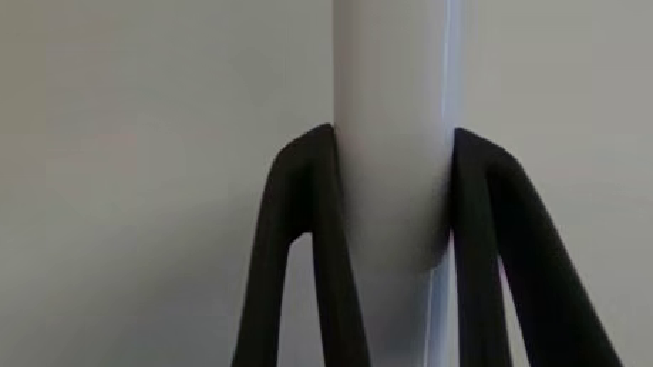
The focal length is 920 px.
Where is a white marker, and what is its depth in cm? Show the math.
Location: (396, 34)
Edges: (337, 136), (453, 139)
Size in the image = sqrt((453 - 337)^2 + (139 - 136)^2) = 116 px
Physical size: about 1.4 cm
Distance = focal length * physical size / size in the image = 920 * 1.4 / 116 = 11.1 cm
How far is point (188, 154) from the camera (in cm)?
15.8
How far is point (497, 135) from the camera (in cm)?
16.8
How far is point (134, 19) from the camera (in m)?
0.160
